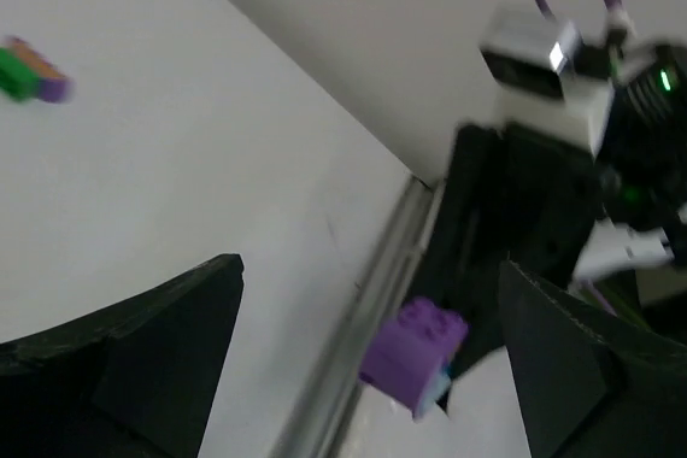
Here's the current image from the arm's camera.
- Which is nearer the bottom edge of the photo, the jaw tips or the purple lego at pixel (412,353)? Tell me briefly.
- The purple lego at pixel (412,353) is nearer the bottom of the photo than the jaw tips.
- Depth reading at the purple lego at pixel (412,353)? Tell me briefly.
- 21.1 cm or so.
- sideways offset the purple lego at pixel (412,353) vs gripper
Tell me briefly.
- Looks like 1.8 cm to the right.
